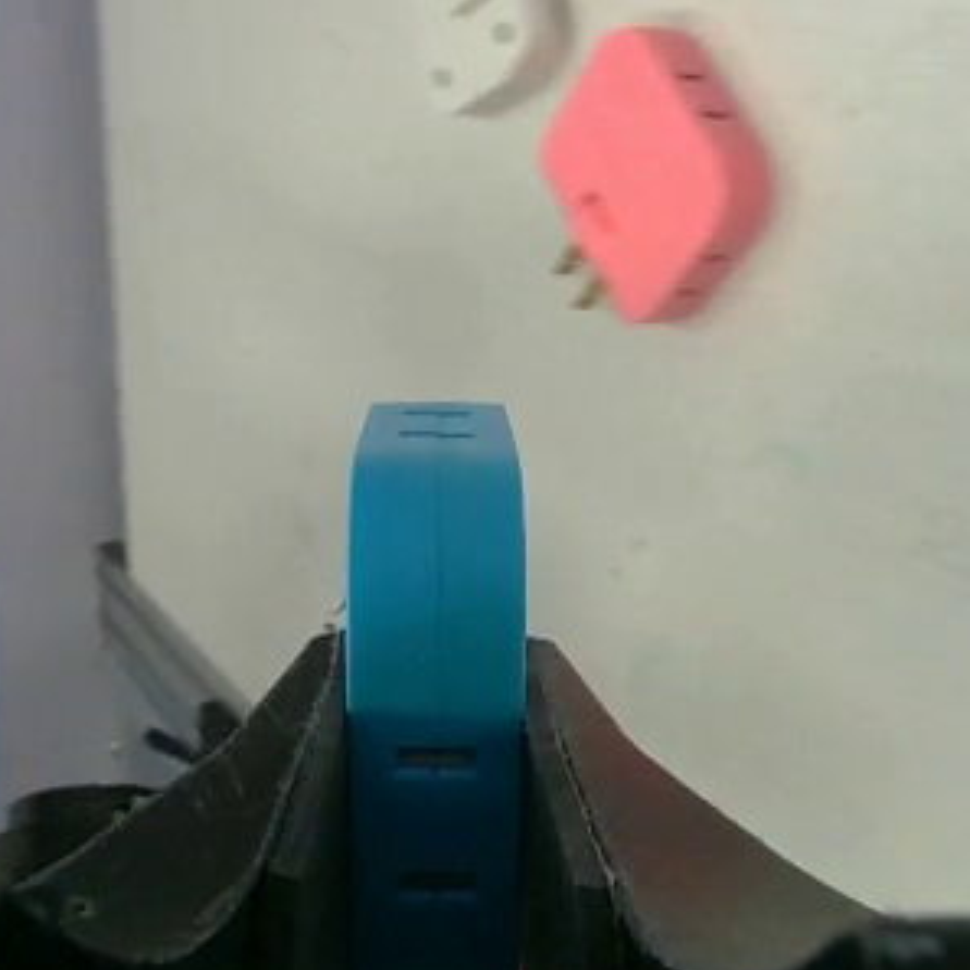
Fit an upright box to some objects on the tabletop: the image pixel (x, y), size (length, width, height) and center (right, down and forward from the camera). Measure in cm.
pink plug adapter: [654, 164]; [6.5, 5.9, 1.7]; [4.4, -7.6, 32.6] cm

